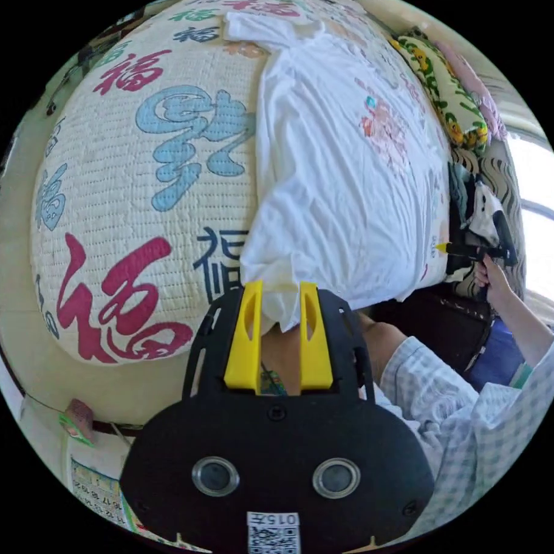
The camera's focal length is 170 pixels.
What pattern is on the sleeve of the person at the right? Light gray and white checks
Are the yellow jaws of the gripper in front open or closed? Open
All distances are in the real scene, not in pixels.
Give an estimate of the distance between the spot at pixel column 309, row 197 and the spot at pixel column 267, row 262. 9.8 cm
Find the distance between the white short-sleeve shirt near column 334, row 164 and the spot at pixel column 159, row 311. 28.8 cm
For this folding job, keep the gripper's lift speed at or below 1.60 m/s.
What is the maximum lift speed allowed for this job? 1.60 m/s
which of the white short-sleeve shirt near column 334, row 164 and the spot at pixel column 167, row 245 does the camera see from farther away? the white short-sleeve shirt near column 334, row 164
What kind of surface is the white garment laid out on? A quilted bed cover
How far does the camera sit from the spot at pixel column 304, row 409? 4.5 cm
